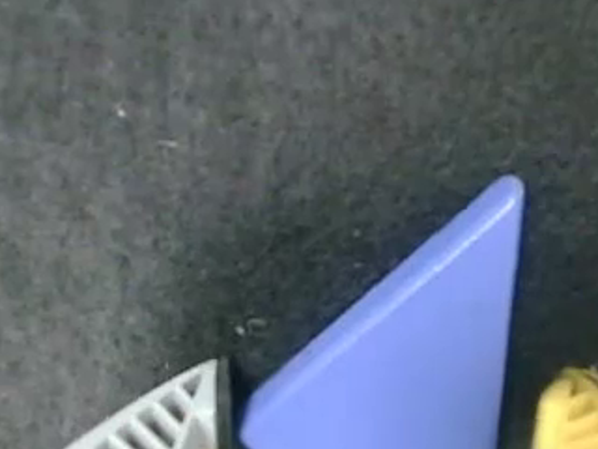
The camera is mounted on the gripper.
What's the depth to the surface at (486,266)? Approximately 104 mm.
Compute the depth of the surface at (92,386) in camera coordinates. Approximately 111 mm.
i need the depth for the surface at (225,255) Approximately 108 mm.
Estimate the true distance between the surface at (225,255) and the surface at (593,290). Approximately 48 mm.
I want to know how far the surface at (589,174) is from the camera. Approximately 107 mm.
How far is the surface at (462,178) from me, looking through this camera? Approximately 106 mm.
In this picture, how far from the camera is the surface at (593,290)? Approximately 111 mm.
